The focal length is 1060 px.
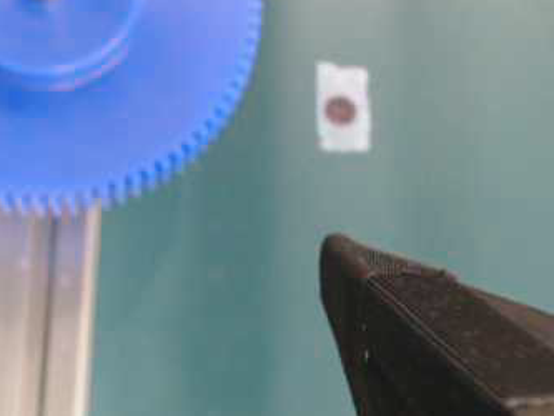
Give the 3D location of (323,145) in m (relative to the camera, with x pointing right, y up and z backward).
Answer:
(0.016, 0.022, -0.369)

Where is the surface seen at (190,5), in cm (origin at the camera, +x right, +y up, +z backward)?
(-2.5, 5.8, -30.5)

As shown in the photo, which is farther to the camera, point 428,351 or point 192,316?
point 192,316

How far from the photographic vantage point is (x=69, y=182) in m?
0.287

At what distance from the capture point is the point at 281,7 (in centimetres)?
38.4

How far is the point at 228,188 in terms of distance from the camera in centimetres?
36.0

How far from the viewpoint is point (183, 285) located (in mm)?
348

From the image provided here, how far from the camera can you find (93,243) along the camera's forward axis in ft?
1.119

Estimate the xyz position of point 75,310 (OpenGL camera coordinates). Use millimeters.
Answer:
(-64, -32, -332)

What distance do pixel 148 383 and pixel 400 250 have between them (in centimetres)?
9.5

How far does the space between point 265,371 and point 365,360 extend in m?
0.198

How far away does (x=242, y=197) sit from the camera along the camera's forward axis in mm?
360

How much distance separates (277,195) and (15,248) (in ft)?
0.294

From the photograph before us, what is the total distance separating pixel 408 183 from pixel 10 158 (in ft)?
0.472

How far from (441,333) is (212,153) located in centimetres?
25.0

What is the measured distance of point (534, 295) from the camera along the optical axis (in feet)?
1.190

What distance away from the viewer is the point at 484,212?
369 mm

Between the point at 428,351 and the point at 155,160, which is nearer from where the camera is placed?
the point at 428,351

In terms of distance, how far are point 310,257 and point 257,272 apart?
0.74 inches

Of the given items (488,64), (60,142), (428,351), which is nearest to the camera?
(428,351)

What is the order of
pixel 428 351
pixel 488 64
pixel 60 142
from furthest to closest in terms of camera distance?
pixel 488 64
pixel 60 142
pixel 428 351

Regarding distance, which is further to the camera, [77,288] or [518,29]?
[518,29]

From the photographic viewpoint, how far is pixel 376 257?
0.153 meters
